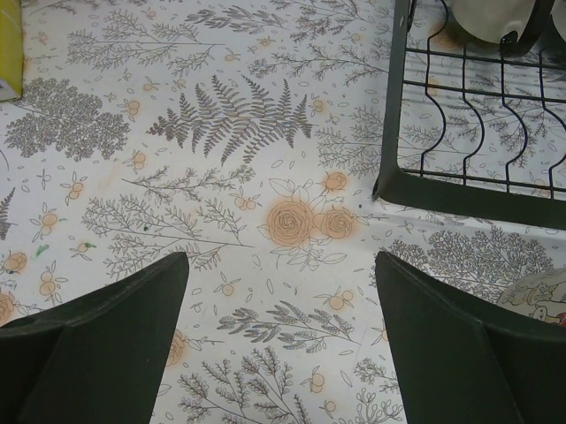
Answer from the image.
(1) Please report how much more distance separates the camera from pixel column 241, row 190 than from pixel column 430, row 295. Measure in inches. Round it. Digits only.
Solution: 9
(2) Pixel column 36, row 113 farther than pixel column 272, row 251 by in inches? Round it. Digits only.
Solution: 2
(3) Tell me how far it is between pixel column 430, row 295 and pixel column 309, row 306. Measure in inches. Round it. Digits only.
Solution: 8
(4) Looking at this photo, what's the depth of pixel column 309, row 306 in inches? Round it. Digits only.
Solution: 11
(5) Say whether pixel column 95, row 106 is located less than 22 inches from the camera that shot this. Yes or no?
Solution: yes
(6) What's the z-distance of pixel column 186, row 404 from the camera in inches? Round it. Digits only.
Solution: 10
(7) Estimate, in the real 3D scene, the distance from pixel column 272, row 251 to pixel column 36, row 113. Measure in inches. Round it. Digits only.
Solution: 11
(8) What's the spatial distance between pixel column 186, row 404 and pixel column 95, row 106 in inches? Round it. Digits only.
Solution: 11
